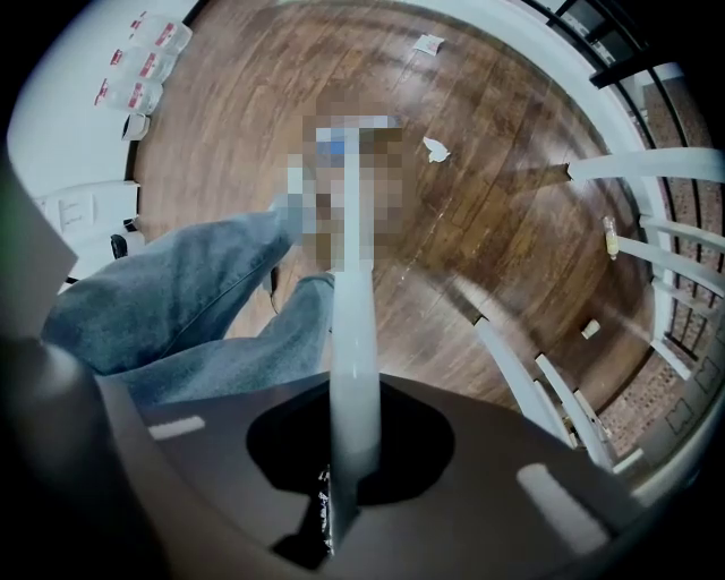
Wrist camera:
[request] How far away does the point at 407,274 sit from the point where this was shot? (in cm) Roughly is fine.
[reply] 60 centimetres
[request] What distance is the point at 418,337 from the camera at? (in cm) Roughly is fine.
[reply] 70 centimetres
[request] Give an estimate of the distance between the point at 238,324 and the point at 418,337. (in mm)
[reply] 1011 millimetres
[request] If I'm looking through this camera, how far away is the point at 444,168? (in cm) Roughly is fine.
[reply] 45 centimetres
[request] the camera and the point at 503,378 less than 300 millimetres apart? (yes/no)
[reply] no
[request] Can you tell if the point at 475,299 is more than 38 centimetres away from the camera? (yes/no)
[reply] yes
